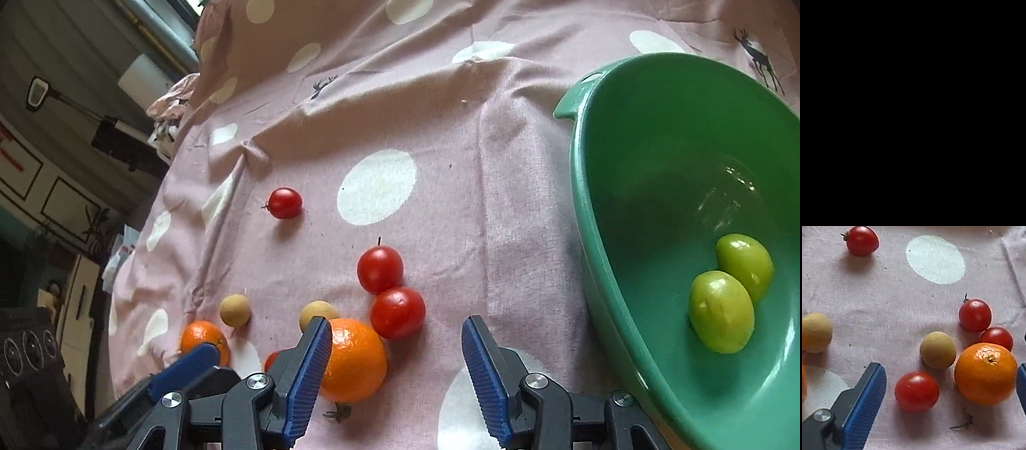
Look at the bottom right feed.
1. Measure the straight-line distance from the red tomato at <916, 391> to the orange at <986, 374>.
1.8 inches
2. Compute the norm of the vector from point <974, 420> to point <973, 283>.
5.5 inches
3. Range to the orange at <986, 374>?
5.9 inches
